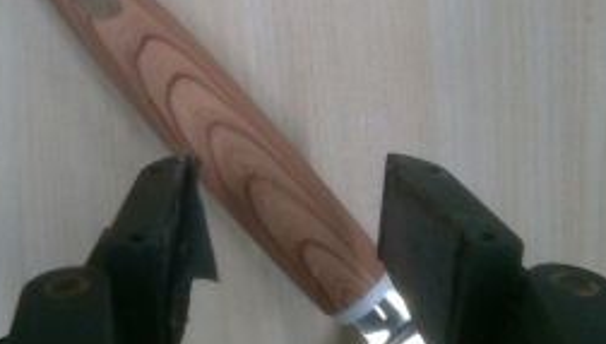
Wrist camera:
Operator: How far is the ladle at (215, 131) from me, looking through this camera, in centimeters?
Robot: I'd estimate 12.8 cm.
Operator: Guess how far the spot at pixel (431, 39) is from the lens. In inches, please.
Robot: Approximately 5.8 in.
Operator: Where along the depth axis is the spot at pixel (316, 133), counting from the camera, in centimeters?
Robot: About 14.7 cm from the camera.
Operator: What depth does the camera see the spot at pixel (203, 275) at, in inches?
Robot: 5.5 in or so.
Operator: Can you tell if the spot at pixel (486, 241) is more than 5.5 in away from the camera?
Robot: No
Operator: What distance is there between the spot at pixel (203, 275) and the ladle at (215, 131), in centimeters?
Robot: Around 4.0 cm, point to point.
